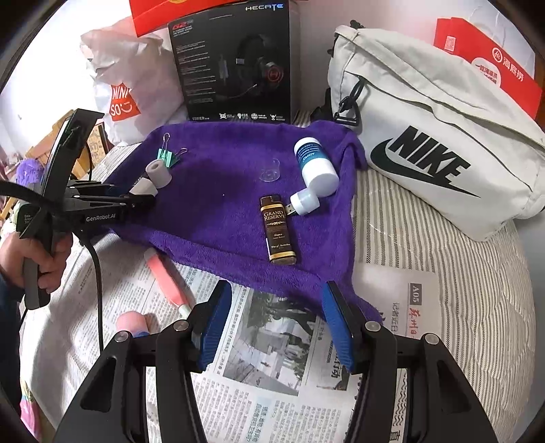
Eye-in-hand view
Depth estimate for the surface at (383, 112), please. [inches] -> 7
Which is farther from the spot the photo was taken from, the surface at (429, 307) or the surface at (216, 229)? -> surface at (216, 229)
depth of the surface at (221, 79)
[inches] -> 11
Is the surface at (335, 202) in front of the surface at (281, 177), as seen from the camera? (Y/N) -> Y
